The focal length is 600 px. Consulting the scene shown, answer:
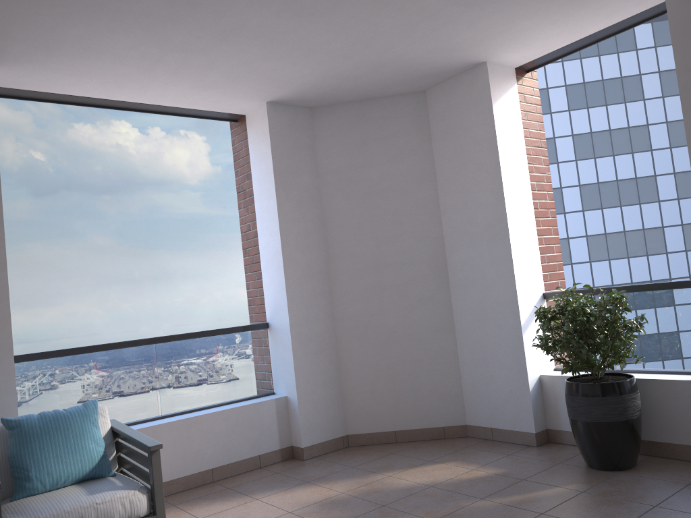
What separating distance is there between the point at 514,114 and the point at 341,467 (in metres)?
3.01

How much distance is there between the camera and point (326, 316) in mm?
5013

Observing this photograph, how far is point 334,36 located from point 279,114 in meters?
1.25

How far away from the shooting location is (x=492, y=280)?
4611mm

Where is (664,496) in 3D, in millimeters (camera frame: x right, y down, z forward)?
(1695, 1261, 3181)

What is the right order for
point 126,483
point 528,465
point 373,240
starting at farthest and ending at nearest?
point 373,240 → point 528,465 → point 126,483

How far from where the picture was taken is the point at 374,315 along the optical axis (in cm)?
502

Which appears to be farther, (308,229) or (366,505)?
(308,229)

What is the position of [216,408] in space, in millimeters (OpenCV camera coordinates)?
(-998, 1154, 4622)

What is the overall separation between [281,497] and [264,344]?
1435 mm

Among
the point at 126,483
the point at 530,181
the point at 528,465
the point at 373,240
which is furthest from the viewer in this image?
the point at 373,240

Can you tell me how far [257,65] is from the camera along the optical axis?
4148 mm

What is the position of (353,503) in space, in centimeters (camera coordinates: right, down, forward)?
(5, 147, 361)

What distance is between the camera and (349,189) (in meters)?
5.10

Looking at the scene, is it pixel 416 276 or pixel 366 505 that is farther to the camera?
pixel 416 276

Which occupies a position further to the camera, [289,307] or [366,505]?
[289,307]

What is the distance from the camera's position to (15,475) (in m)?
3.04

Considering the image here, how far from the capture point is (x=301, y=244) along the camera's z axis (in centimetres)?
495

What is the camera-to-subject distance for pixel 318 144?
515 centimetres

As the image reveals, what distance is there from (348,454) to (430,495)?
1.27m

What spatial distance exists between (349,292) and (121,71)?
2409 millimetres

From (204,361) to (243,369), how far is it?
35 cm

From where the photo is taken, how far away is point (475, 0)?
3.55 meters
